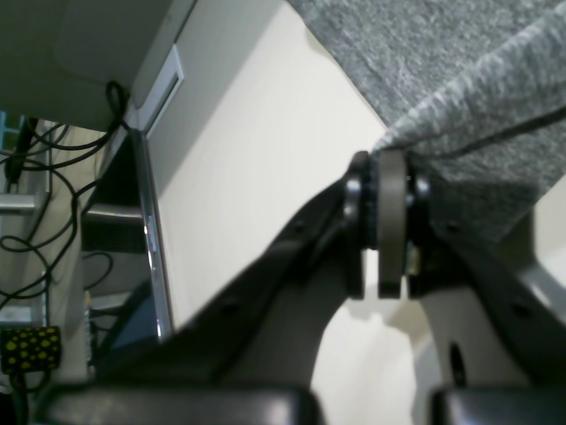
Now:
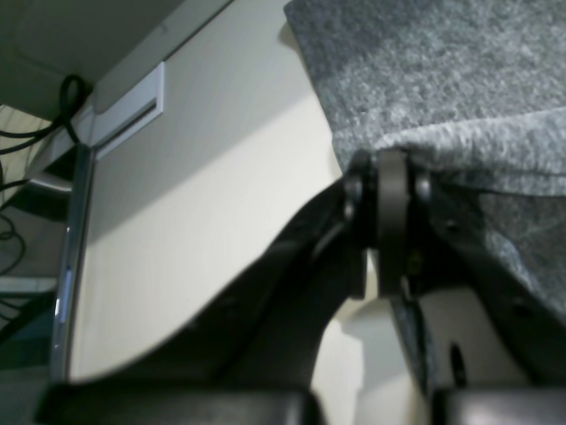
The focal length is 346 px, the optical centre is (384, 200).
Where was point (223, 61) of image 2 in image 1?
[217, 17]
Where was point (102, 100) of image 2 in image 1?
[139, 95]
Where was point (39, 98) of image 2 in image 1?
[92, 110]
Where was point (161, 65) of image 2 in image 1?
[174, 47]
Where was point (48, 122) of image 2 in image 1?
[104, 132]
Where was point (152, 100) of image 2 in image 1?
[175, 75]
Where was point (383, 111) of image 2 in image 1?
out of view
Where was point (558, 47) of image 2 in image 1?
out of view
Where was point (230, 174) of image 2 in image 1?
[243, 89]
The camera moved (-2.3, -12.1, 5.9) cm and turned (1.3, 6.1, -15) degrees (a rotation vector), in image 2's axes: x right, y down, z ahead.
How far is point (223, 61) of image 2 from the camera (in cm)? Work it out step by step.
In image 1: (217, 17)
Lens distortion: small
Without the rotation = (217, 17) rotated by (-1.3, -6.1, 15) degrees = (228, -25)
Parallax in y = -25 - 61 = -86 px
Pixels from centre = -25 - 200 = -225 px
Depth = (focal length × move down - pixels from centre × move ahead) / parallax = (346 × (-12.1) - (-225) × 5.9) / (-86) = (-4186.6 - (-1327.5)) / (-86) = -2859.1 / (-86) = 33.2 cm
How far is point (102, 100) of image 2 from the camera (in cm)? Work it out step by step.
In image 1: (139, 95)
Lens distortion: small
Without the rotation = (139, 95) rotated by (-1.3, -6.1, 15) degrees = (121, 26)
Parallax in y = 26 - 100 = -74 px
Pixels from centre = 26 - 200 = -174 px
Depth = (focal length × move down - pixels from centre × move ahead) / parallax = (346 × (-12.1) - (-174) × 5.9) / (-74) = (-4186.6 - (-1026.6)) / (-74) = -3160 / (-74) = 42.7 cm
